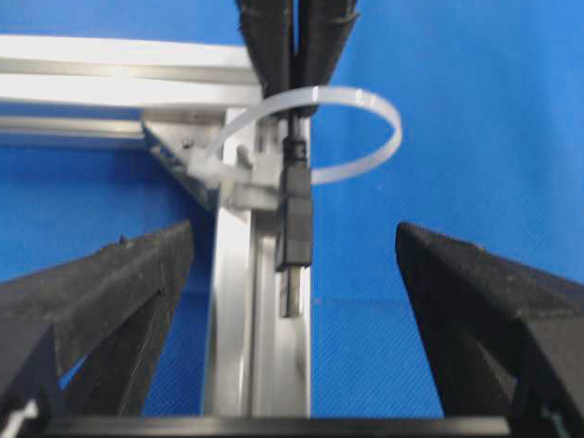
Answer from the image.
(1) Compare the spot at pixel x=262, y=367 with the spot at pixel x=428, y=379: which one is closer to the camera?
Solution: The closer one is the spot at pixel x=262, y=367.
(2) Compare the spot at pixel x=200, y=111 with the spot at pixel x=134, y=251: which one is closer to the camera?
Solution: The closer one is the spot at pixel x=134, y=251.
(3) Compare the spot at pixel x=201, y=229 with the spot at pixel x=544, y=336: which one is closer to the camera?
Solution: The closer one is the spot at pixel x=544, y=336.
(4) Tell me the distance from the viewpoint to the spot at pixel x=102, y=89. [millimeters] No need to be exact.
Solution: It's roughly 204mm from the lens.
